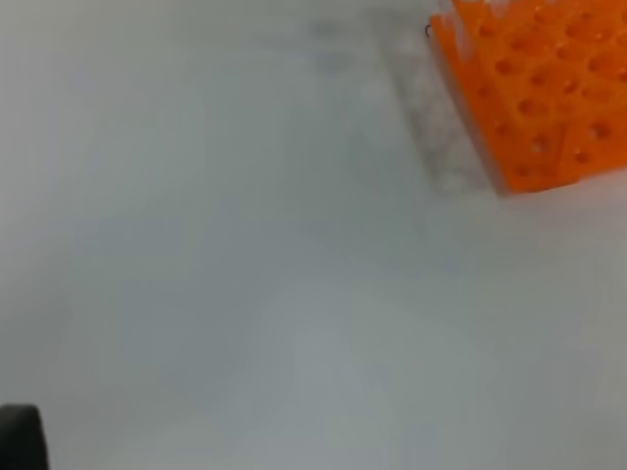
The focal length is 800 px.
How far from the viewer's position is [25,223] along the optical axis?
44.5cm

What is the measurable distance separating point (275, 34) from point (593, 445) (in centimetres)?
34.5

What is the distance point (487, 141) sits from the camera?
46.2 cm

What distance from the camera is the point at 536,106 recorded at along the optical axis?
42.9cm

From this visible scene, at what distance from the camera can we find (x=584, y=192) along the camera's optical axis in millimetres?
443

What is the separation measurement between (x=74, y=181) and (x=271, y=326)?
0.516ft

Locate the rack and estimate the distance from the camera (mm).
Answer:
(590,60), 447 mm

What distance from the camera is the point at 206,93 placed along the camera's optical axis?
51.6 cm

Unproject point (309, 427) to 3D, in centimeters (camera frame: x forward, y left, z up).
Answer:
(35.5, 0.2, -8.6)

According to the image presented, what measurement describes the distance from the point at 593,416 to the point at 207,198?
232 millimetres

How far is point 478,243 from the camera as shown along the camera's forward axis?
0.42 meters

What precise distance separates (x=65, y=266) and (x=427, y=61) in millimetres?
264

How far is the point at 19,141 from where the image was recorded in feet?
1.61

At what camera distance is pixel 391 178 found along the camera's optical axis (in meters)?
0.46

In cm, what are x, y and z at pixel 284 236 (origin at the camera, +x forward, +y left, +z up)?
(43.1, 1.6, -0.1)

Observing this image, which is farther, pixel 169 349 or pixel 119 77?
pixel 119 77

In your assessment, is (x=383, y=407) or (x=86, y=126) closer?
(x=383, y=407)

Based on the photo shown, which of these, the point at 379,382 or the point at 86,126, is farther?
the point at 86,126
